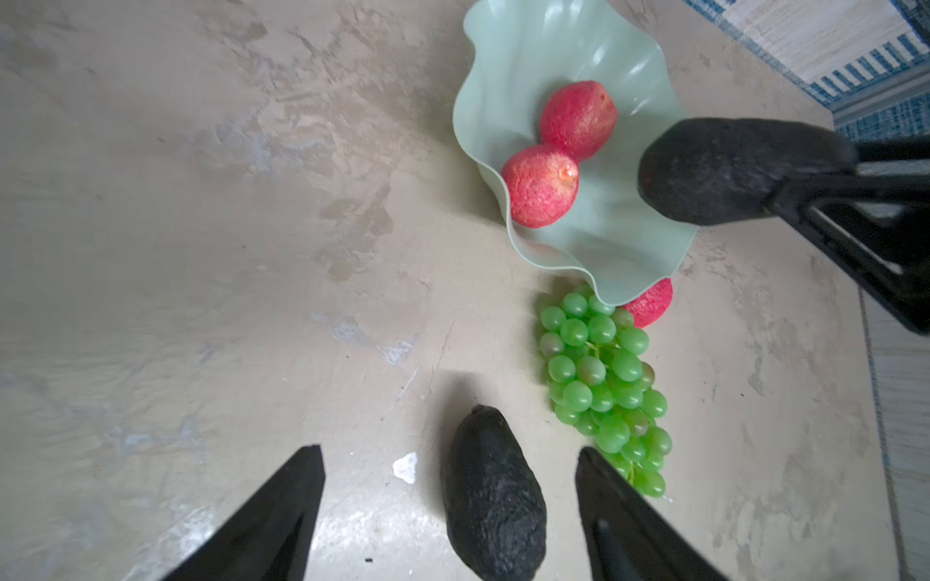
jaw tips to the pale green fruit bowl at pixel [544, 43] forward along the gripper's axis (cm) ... 25.4
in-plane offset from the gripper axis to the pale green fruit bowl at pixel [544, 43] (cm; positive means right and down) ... (8.2, -13.1)
